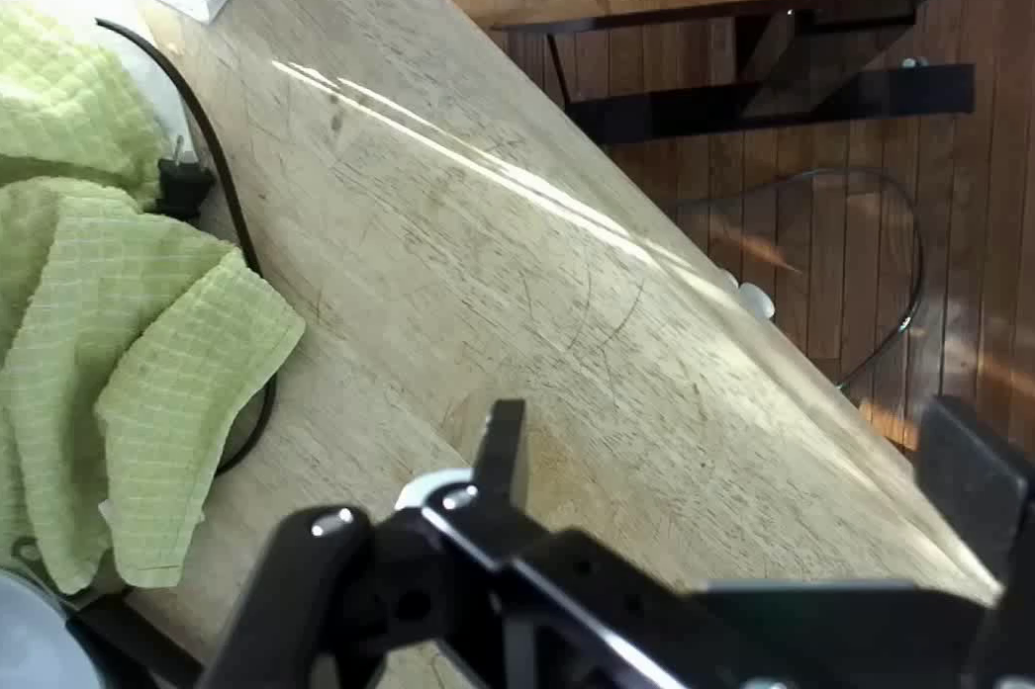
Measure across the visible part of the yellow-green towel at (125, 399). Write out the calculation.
True size ≈ 27.5 cm
Endpoints: (125, 71), (125, 579)
Size in the image = 579 - 71 = 508 px
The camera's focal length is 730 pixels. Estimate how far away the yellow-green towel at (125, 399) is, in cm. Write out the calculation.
Distance = focal length × true size / size in the image = 730 × 27.5 / 508 = 39.5 cm
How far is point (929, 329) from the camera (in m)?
1.327
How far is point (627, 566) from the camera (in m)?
0.092
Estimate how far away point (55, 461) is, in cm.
38.6
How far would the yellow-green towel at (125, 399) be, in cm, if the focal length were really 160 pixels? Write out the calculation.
Distance = focal length × true size / size in the image = 160 × 27.5 / 508 = 8.7 cm
